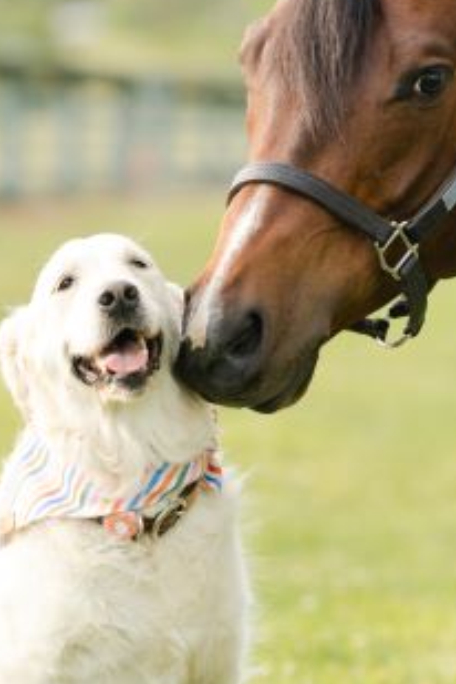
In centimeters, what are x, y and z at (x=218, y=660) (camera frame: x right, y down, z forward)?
(-3, 82, 920)

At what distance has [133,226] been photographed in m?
59.0

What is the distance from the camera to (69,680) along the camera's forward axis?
29.2ft

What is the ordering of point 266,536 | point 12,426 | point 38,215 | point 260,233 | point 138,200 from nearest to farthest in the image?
point 260,233 < point 266,536 < point 12,426 < point 38,215 < point 138,200

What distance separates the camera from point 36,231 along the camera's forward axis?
2149 inches

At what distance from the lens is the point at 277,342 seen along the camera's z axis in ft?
26.6

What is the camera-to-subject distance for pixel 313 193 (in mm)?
8238

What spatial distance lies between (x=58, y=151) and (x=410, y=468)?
40748 mm

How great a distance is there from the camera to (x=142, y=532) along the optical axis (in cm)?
893

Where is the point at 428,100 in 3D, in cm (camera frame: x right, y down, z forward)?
(47, -57, 845)

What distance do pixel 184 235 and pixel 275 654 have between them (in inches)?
1612

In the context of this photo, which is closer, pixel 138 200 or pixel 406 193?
pixel 406 193

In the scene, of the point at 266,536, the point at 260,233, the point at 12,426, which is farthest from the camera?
the point at 12,426

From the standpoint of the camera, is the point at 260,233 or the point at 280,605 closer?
the point at 260,233

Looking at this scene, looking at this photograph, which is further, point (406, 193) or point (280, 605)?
point (280, 605)

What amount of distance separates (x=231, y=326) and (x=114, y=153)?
214 ft

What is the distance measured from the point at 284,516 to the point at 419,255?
1446 centimetres

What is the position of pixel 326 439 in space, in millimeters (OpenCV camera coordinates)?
(819, 810, 29954)

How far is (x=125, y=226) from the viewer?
5854 centimetres

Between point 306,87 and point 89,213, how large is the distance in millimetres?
52278

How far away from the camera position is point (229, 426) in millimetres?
30676

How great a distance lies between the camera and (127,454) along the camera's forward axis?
29.3ft

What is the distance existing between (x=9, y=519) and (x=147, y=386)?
2.09ft
